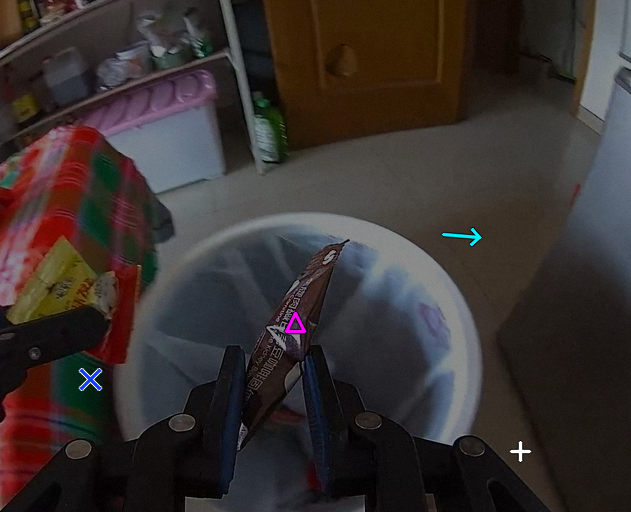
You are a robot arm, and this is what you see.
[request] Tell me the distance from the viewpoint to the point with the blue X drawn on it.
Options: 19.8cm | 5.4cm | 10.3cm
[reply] 19.8cm
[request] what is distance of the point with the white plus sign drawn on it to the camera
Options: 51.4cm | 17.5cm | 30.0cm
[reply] 51.4cm
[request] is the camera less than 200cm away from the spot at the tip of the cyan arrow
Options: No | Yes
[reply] Yes
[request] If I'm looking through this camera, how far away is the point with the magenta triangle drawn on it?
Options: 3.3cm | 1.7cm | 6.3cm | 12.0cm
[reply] 12.0cm
